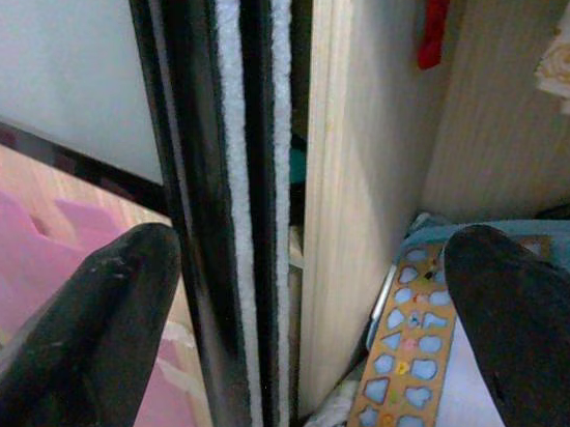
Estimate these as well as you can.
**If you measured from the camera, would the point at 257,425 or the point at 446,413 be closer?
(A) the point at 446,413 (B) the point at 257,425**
(B) the point at 257,425

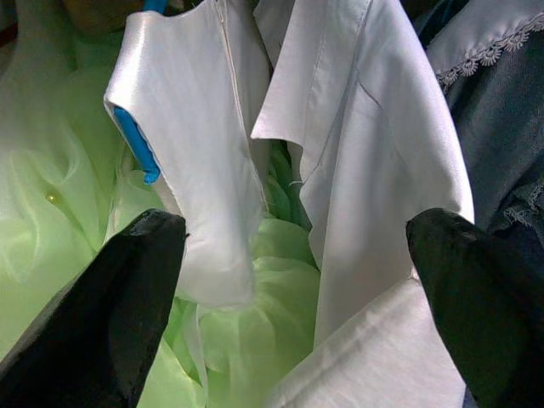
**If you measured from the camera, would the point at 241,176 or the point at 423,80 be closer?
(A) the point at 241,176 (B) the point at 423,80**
(B) the point at 423,80

